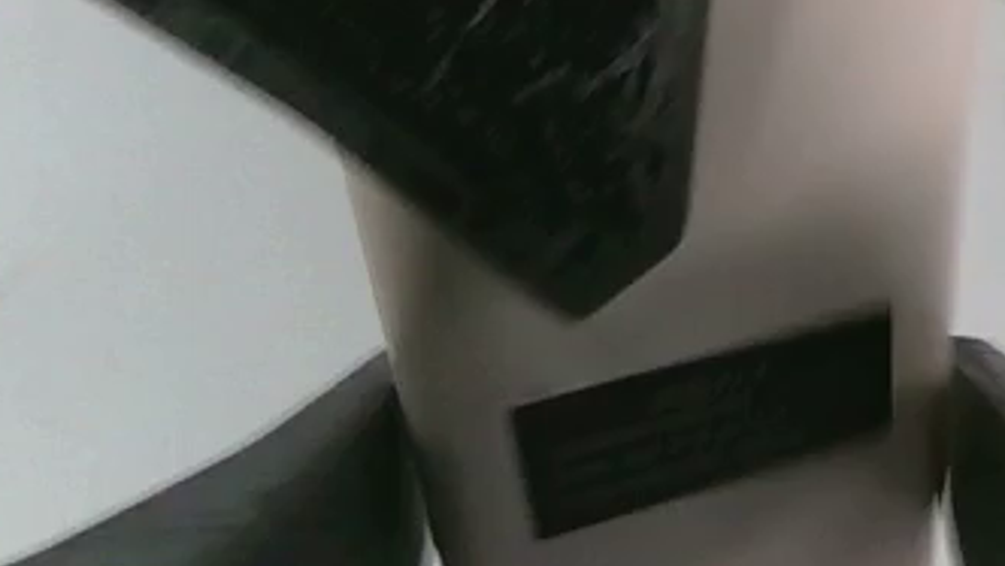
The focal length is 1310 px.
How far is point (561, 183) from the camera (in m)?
0.09
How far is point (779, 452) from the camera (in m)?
0.12
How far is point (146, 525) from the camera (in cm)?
9.1
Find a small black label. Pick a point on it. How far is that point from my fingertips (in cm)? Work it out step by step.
Where the fingertips would meet: at (687, 367), depth ≈ 14.9 cm
Small black label: at (676, 431), depth ≈ 11.9 cm
Ahead = object depth − fingertip depth = 11.9 − 14.9 = -3.0 cm
Right of the fingertips ≈ -0.1 cm
Down from the fingertips ≈ 0.2 cm
Straight-line distance = √(ahead² + right² + down²) = √((-3.0)² + (-0.1)² + 0.2²) = 3.0 cm
